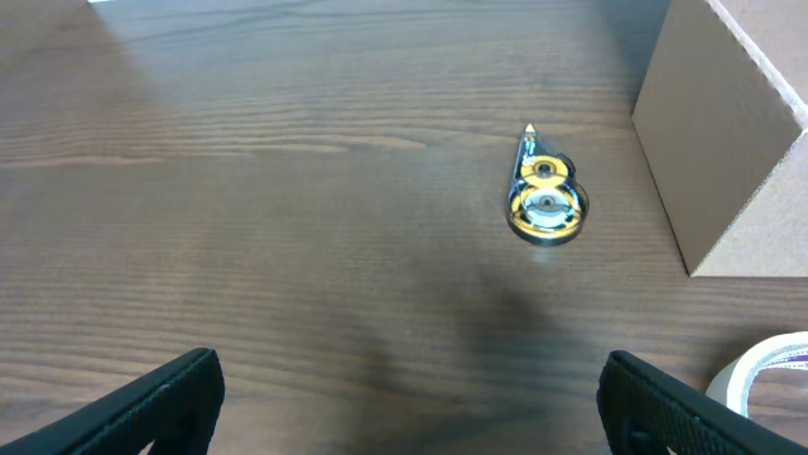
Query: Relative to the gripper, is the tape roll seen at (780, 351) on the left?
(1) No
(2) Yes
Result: 1
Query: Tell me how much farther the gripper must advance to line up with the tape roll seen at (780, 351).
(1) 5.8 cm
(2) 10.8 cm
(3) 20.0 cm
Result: 1
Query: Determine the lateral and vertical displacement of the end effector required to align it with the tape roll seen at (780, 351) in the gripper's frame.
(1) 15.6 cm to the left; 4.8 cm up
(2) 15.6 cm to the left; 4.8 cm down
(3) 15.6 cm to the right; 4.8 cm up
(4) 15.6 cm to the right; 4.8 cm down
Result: 4
